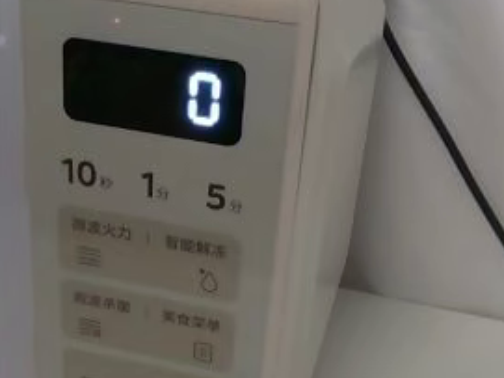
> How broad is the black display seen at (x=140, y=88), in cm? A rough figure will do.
approx. 2 cm
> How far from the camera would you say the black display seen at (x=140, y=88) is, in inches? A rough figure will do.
approx. 8 in
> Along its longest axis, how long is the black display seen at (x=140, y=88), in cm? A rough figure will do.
approx. 5 cm
